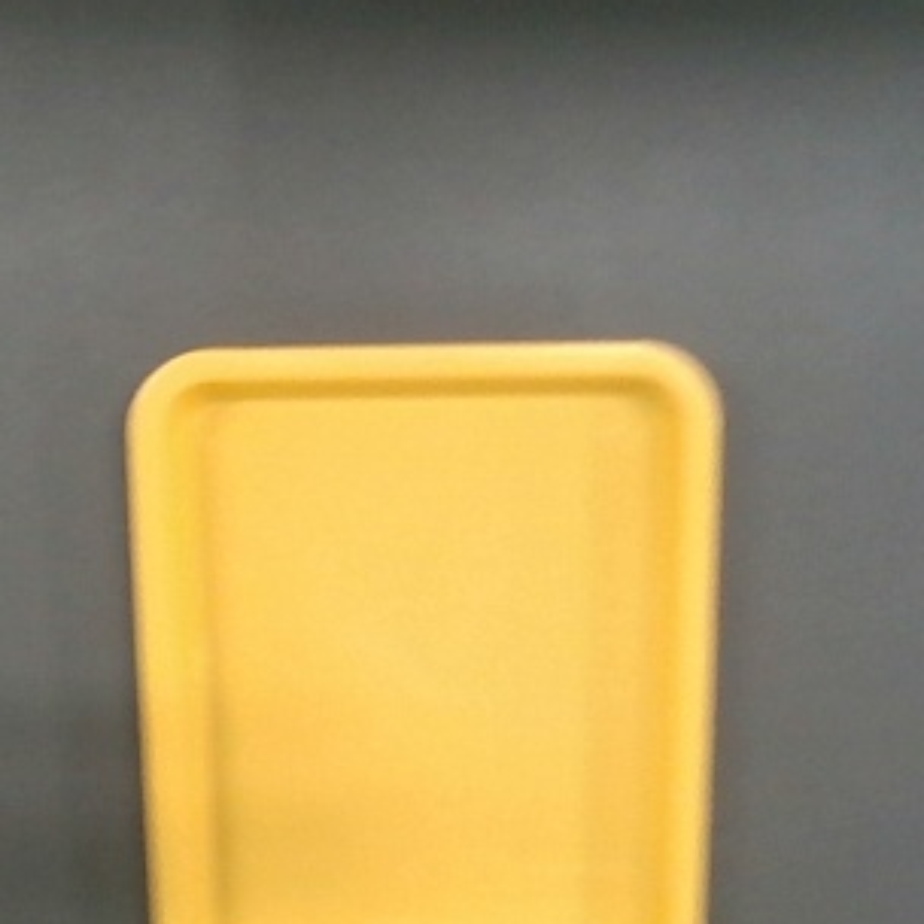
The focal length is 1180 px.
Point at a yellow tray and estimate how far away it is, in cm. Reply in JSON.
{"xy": [424, 569], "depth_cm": 57.2}
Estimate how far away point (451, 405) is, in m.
0.558
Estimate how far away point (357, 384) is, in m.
0.543
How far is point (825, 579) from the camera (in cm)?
56.7
